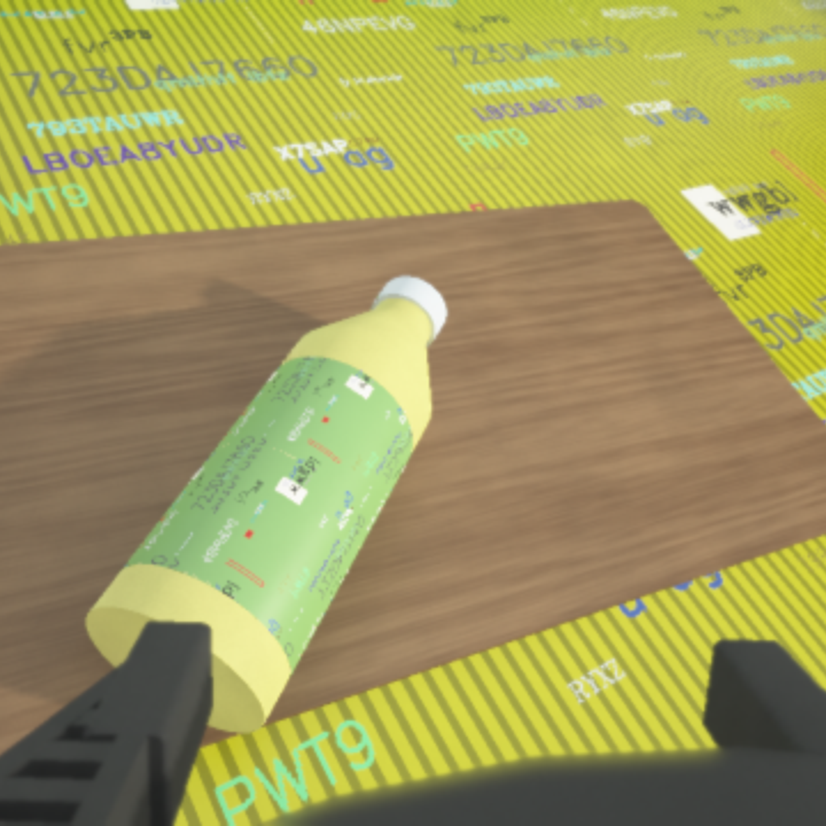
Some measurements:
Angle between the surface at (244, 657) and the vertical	54 deg
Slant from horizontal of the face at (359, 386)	7 deg
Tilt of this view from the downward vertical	42 deg
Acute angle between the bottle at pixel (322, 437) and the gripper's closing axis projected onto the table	67 deg
